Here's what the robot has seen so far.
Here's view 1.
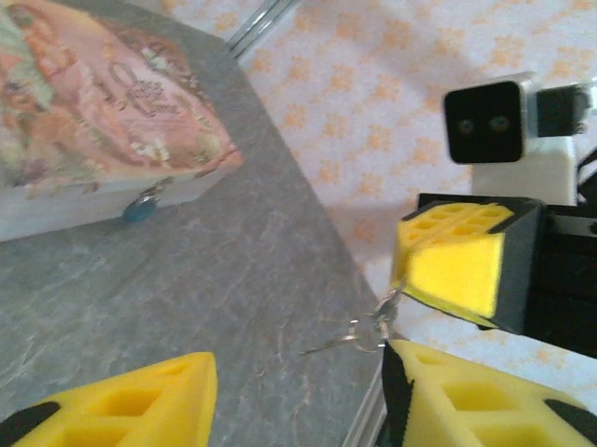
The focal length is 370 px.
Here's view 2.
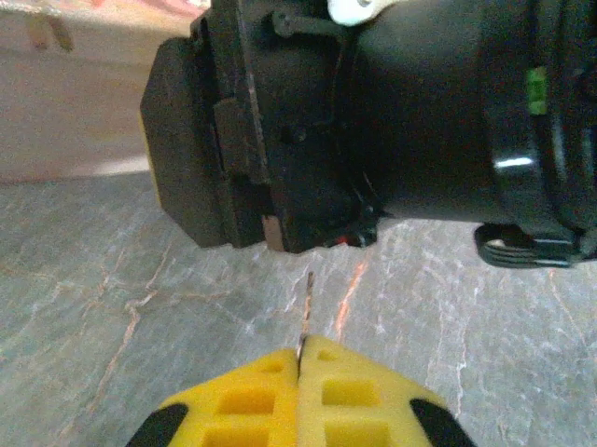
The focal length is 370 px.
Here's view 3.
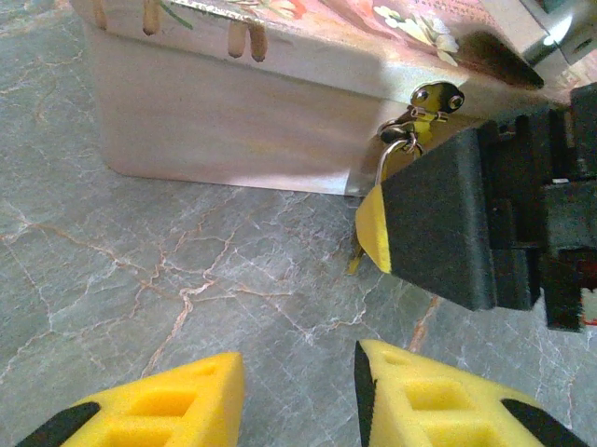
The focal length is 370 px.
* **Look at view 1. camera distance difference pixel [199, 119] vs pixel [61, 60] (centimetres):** 11.0
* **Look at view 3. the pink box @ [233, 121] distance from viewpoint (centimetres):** 13.9
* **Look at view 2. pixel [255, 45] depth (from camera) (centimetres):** 7.5
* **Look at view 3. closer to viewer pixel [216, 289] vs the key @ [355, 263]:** pixel [216, 289]
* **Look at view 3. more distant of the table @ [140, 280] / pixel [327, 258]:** pixel [327, 258]
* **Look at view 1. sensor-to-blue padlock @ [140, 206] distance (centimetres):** 33.6
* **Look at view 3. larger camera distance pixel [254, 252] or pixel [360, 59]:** pixel [254, 252]
